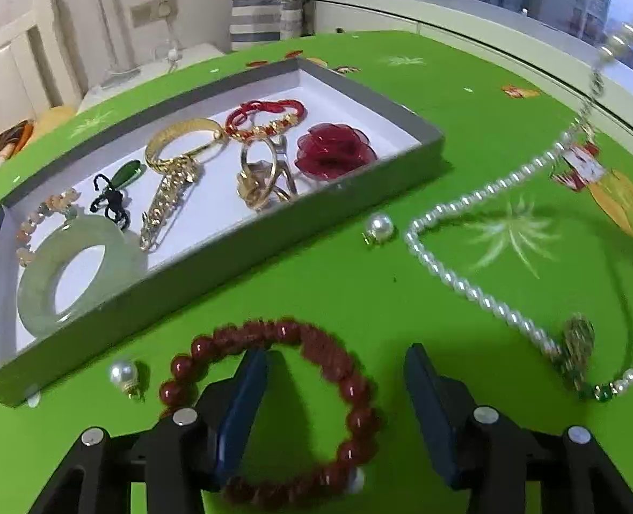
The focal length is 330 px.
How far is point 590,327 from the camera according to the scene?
0.116m

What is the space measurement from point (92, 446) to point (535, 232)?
220mm

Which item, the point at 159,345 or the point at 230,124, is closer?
the point at 159,345

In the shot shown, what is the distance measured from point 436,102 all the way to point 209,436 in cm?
30.0

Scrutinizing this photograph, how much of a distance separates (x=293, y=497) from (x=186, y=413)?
5.1cm

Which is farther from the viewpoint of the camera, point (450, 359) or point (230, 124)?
point (230, 124)

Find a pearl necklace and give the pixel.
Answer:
(471, 289)

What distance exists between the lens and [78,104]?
0.872 meters

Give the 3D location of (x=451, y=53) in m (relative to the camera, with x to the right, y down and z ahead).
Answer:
(0.184, -0.290, 0.376)

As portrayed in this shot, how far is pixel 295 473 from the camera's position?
99 mm

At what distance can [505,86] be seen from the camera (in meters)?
0.306

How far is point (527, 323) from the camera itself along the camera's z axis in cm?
12.7

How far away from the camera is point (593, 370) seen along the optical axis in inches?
4.29

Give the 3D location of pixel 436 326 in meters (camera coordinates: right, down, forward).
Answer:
(0.051, 0.029, 0.132)

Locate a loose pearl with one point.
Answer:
(380, 229)

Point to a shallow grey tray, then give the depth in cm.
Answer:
[208,273], 13.9 cm

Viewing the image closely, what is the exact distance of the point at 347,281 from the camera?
149 mm

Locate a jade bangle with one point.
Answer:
(74, 278)

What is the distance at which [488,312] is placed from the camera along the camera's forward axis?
5.28 inches

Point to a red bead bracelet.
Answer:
(279, 412)

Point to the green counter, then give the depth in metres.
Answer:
(391, 284), 0.147 metres

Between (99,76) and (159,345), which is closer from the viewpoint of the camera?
(159,345)

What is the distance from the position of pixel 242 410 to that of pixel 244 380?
0.036 feet
